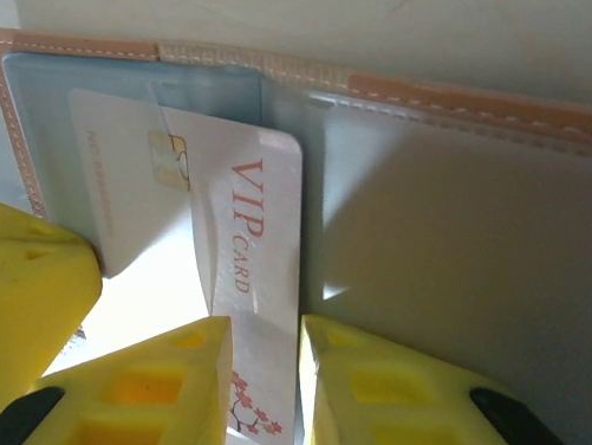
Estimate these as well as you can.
Compared to the card holder at (470, 225), does the white credit card at (195, 195) lie to the left or the right in this wrist-camera image?
Answer: Left
Should the gripper move up or down in the image if it needs to get closer to the white credit card at (195, 195)?
Answer: Up
